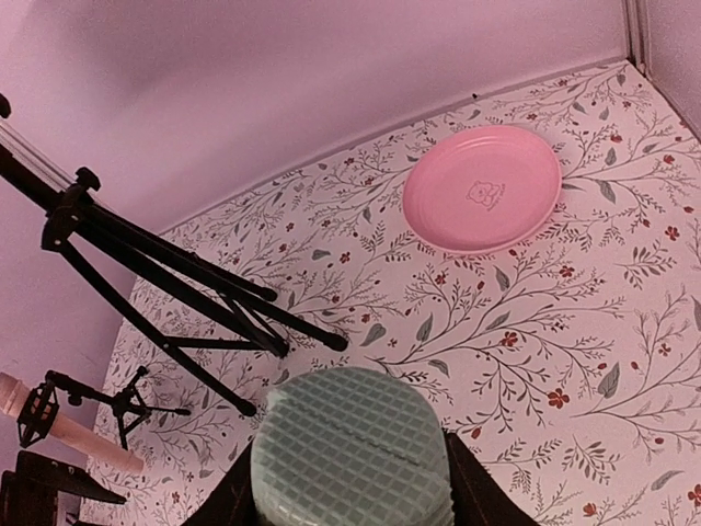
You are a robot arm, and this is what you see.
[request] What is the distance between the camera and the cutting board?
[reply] not in view
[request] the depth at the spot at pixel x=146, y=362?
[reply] about 62.0 cm
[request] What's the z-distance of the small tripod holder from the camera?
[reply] about 46.8 cm
